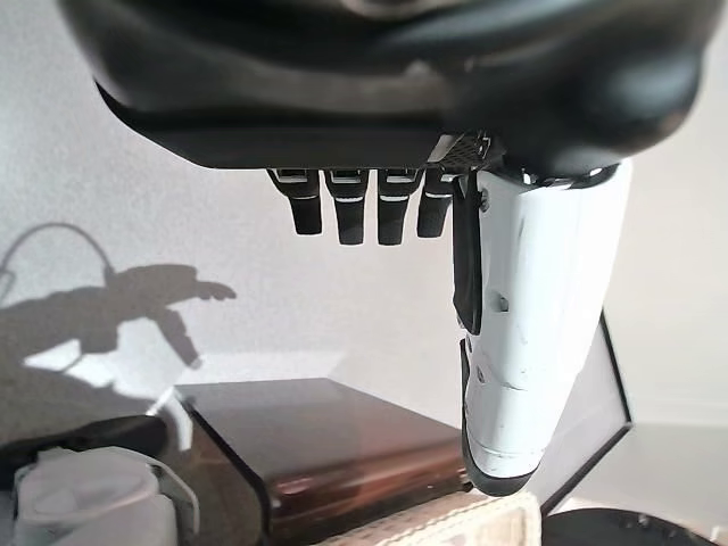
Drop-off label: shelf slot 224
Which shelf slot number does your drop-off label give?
The label gives shelf slot 224.
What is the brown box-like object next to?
It is next to the pale wall.
Range to the dark brown stand at <331, 445> (mm)? Number only.
374
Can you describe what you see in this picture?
A black and white robotic hand hangs in front of a pale wall with a robot-shaped shadow on it, above a glossy dark brown box-like object and a woven-looking cream item.
I'd like to know the distance between the dark brown stand at <331, 445> and the point at <689, 456>. [mm] Number only.
1341
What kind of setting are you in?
Indoors, by a pale wall
does the point at <580, 405> sit further than 600 mm away from the lens
yes
